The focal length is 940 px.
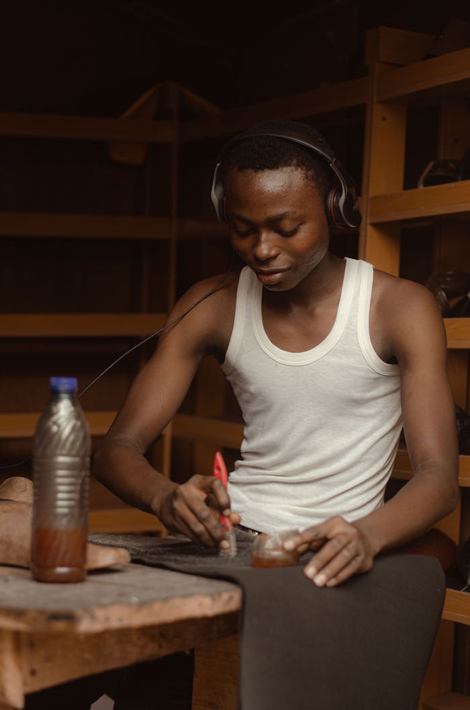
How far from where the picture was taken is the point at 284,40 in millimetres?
3963

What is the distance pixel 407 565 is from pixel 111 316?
2391 millimetres

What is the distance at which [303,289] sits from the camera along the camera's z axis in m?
2.01

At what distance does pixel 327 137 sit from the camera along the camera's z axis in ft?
11.6

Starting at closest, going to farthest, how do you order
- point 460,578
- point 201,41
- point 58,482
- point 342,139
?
point 58,482 → point 460,578 → point 342,139 → point 201,41

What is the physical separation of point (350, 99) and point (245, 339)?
3.91 ft

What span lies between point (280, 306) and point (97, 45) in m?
2.48

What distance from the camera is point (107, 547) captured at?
4.55ft

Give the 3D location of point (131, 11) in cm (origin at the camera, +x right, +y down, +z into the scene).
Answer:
(-45, -150, 411)

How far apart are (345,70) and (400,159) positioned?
0.91 m

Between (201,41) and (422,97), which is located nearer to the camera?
(422,97)

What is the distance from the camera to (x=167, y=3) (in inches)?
160

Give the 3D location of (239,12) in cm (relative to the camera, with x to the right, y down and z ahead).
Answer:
(2, -147, 403)

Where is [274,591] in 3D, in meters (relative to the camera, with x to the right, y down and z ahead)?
(0.05, 0.32, 1.28)

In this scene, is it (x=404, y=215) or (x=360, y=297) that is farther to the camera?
(x=404, y=215)

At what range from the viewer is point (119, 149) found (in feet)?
12.8

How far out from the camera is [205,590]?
1.22 metres

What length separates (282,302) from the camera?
2033 mm

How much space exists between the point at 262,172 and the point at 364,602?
0.85 m

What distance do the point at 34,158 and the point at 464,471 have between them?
95.7 inches

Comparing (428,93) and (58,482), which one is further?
(428,93)

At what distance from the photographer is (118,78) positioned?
4.11 m

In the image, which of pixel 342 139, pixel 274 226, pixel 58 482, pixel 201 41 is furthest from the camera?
pixel 201 41
